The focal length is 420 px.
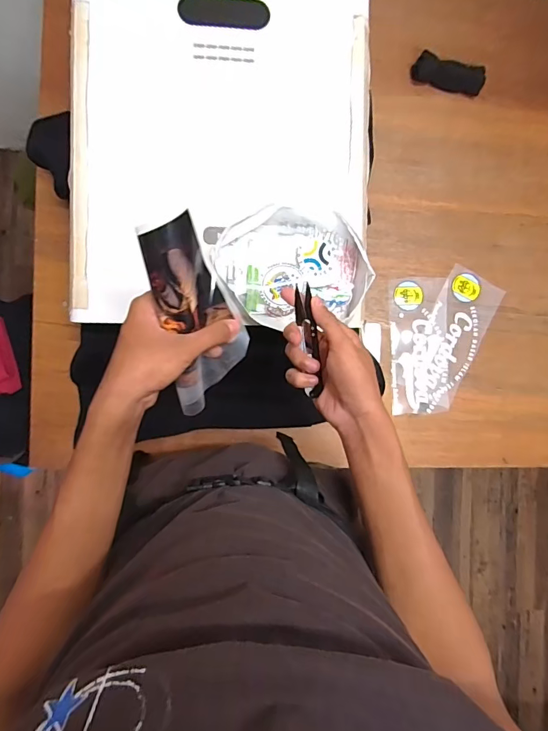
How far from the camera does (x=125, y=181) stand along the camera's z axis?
56.1 cm

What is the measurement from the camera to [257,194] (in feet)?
1.917

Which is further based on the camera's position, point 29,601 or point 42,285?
point 42,285

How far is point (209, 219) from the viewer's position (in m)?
0.585

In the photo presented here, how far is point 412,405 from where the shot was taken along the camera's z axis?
758 mm

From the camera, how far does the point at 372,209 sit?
75.1cm

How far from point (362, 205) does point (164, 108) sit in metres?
0.300

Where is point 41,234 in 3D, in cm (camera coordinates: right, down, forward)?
(-39.4, -22.2, 70.2)

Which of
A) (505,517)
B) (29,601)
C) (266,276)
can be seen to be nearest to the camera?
(29,601)

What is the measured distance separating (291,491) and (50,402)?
0.488m

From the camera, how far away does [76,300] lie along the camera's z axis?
1.832 ft

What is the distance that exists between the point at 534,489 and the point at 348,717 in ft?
5.738

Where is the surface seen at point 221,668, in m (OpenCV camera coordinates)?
(-0.026, 0.148, 0.203)

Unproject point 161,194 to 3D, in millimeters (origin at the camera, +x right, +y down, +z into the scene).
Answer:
(-156, -236, 574)

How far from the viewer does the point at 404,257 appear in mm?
767

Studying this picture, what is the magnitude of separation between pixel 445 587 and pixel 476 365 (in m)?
0.502

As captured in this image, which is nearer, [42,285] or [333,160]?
[333,160]

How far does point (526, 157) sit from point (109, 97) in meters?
0.744

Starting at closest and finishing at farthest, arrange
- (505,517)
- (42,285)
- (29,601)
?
(29,601) < (42,285) < (505,517)

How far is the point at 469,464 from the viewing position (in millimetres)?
769

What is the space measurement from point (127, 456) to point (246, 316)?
9.24 inches

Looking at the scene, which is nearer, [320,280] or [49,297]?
[320,280]

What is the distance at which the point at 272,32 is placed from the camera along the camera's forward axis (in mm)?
570
